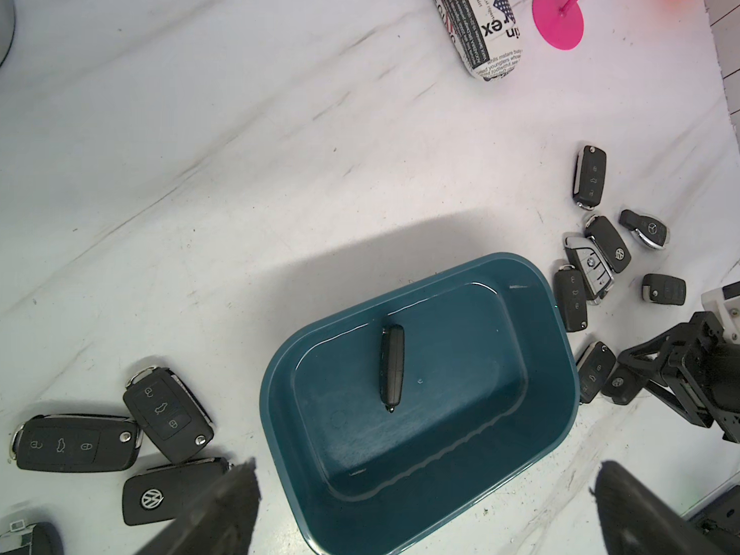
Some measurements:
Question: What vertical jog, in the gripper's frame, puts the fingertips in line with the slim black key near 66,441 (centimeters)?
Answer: 10.1 cm down

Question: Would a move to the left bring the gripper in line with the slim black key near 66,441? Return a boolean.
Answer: true

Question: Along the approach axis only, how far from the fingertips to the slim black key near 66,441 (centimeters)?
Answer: about 9.4 cm

